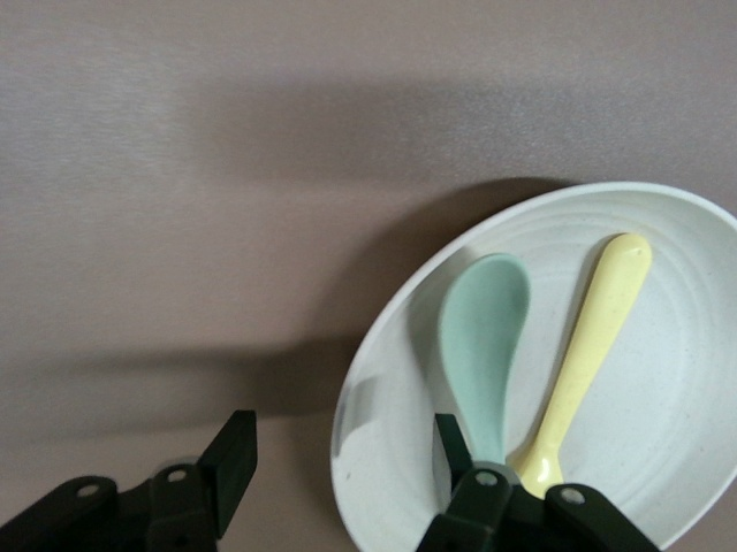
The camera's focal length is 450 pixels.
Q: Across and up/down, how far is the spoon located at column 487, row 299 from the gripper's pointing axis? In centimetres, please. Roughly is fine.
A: right: 5 cm and up: 5 cm
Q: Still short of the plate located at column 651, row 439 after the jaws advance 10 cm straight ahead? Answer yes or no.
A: no
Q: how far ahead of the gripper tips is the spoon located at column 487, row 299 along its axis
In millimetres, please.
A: 10 mm
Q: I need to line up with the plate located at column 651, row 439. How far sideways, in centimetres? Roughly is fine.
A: right: 15 cm
